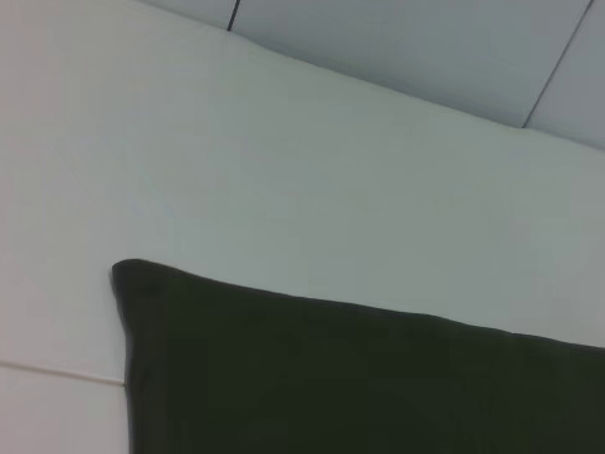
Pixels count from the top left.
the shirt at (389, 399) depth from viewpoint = 0.37 meters
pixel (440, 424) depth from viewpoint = 0.37 meters
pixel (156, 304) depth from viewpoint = 0.36 meters
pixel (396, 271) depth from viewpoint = 0.49 meters
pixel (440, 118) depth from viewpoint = 0.82 meters
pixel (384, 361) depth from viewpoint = 0.39 meters
